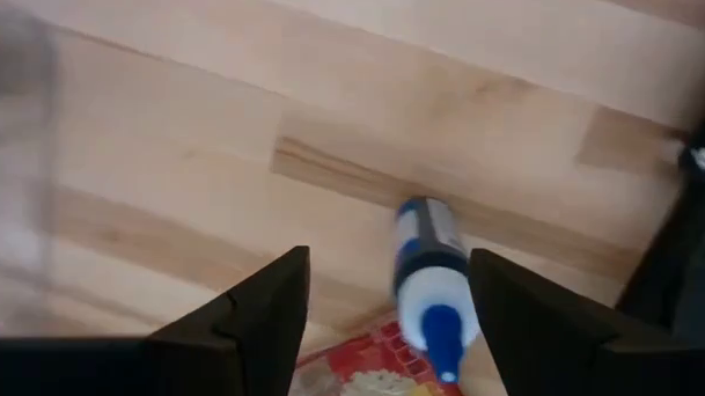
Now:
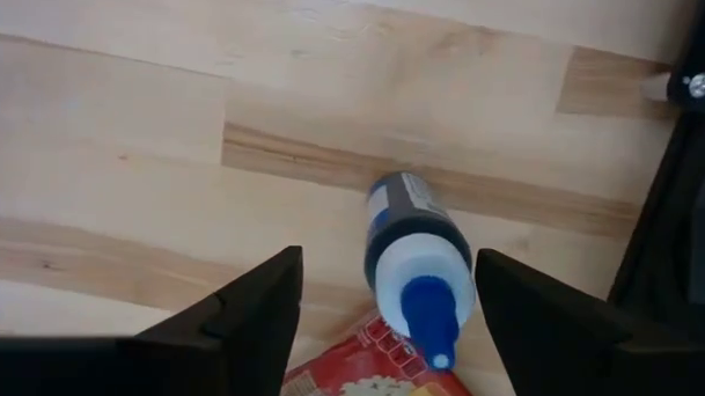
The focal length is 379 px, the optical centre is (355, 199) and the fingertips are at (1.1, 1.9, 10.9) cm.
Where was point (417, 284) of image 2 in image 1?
[435, 311]
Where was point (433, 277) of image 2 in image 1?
[448, 306]
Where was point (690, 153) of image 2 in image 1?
[691, 215]
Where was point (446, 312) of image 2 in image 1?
[454, 338]
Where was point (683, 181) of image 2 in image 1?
[682, 238]
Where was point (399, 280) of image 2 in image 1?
[420, 306]
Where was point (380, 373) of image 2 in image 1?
[387, 368]
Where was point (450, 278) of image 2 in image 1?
[461, 308]
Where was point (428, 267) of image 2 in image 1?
[445, 298]
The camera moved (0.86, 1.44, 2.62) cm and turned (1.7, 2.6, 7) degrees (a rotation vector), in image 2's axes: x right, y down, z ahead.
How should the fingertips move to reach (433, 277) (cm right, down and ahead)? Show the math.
In image 1: (448, 306)
Lens distortion: small
Without the rotation = (448, 306) rotated by (-1.7, -2.6, -7) degrees = (444, 306)
Parallax in y = 306 − 277 = 29 px
Pixels from centre = 306 − 199 = 107 px
Depth = (focal length × move down − pixels from centre × move ahead) ÷ parallax = (379 × 1.44 − 107 × 2.62) ÷ 29 = (545.76 − 280.34) ÷ 29 = 265.42 ÷ 29 = 9.2 cm
Right of the camera = (x − centre x) × depth ÷ focal length = (433 − 355) × 9.2 ÷ 379 = 1.9 cm
Down from the camera = (y − centre y) × depth ÷ focal length = (277 − 199) × 9.2 ÷ 379 = 1.9 cm
From the fingertips = (right, down, depth) − fingertips = (1.9, 1.9, 9.2) − (1.1, 1.9, 10.9) = (0.8, 0.0, -1.7) cm
Between the fingers? yes
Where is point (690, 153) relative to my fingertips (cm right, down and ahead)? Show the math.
In image 1: (691, 215)
Lens distortion: small
Without the rotation = (691, 215) rotated by (-1.7, -2.6, -7) degrees = (662, 187)
Parallax in y = 187 − 153 = 34 px
Pixels from centre = 187 − 199 = -12 px
Depth = (focal length × move down − pixels from centre × move ahead) ÷ parallax = (379 × 1.44 − (-12) × 2.62) ÷ 34 = (545.76 − (-31.44)) ÷ 34 = 577.2 ÷ 34 = 17.0 cm
Right of the camera ≈ 15.2 cm
Down from the camera ≈ -2.1 cm
From the fingertips = (right, down, depth) − fingertips = (15.2, -2.1, 17.0) − (1.1, 1.9, 10.9) = (14.1, -4.0, 6.1) cm
Between the fingers? no
